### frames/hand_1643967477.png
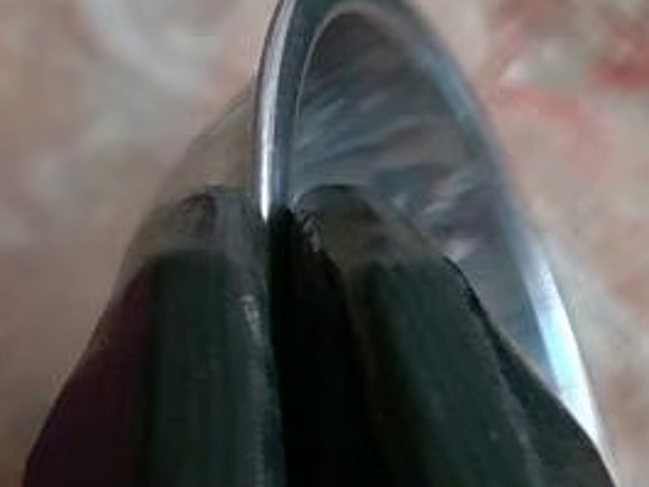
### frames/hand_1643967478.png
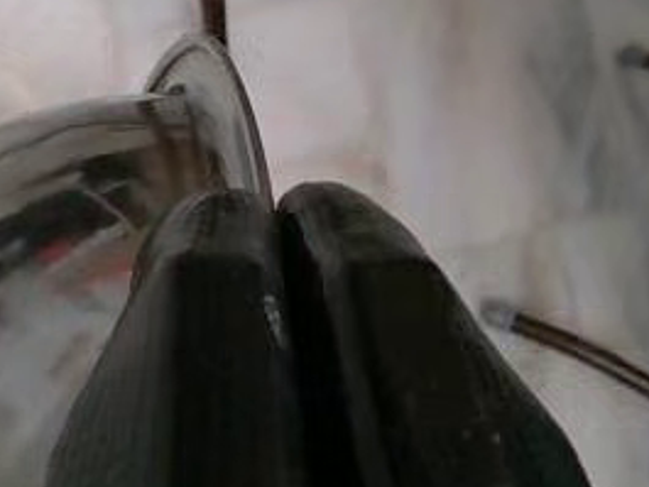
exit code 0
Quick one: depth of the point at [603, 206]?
45 inches.
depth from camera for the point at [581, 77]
45 inches.
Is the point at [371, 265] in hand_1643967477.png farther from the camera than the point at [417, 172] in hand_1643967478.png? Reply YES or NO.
NO.
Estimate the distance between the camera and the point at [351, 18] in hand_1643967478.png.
38 inches.
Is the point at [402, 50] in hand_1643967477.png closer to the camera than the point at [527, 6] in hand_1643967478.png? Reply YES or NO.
YES.
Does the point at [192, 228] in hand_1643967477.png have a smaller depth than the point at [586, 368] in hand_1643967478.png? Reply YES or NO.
YES.
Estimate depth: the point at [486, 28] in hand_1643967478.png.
42 inches.
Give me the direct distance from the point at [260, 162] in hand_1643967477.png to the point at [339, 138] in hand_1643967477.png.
3 inches.
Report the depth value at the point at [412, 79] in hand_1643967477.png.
8 inches.
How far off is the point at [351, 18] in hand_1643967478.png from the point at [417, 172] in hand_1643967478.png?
6 inches.
